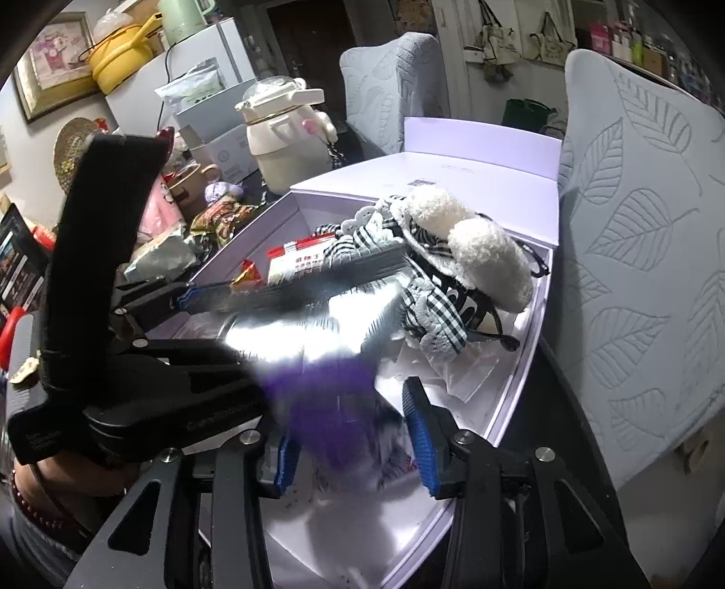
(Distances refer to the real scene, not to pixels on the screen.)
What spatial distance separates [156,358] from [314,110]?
0.337 m

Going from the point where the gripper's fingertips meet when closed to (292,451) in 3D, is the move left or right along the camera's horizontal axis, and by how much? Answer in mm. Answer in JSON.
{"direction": "left", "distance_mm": 22}

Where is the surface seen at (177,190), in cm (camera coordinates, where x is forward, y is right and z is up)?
(36.4, -29.9, 19.7)

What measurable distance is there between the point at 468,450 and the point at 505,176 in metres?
0.284

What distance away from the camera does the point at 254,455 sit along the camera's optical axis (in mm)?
71

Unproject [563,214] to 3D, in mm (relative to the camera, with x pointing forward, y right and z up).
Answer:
(294, 285, 132)

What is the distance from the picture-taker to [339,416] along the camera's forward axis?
85 mm

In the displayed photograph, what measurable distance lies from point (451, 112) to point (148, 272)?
1.927 meters

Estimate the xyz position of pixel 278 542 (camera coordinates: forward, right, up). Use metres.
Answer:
(0.113, -0.045, -0.133)

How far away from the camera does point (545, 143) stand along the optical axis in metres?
0.235

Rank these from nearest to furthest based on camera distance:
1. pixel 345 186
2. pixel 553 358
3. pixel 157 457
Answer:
pixel 157 457 → pixel 553 358 → pixel 345 186

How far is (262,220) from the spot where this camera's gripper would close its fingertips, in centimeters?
17.0

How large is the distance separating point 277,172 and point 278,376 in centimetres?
31.2

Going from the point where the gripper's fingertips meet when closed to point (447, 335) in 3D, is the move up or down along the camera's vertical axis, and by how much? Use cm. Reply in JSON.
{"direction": "up", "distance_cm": 2.7}

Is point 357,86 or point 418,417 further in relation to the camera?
point 357,86

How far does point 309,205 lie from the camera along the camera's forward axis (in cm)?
24.0

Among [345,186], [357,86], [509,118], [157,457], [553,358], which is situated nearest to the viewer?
[157,457]

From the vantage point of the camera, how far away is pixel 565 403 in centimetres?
13.0

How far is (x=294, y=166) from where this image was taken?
0.308 m

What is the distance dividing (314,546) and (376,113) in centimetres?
62.9

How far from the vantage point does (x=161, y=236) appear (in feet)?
0.896

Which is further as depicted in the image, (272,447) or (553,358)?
(553,358)

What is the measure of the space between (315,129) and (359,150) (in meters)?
0.155

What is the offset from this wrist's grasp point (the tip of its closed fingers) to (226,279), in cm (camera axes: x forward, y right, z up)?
(8.6, -11.1, 6.1)

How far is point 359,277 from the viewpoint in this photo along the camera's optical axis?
0.105 m

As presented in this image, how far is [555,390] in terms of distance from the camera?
13.6 cm
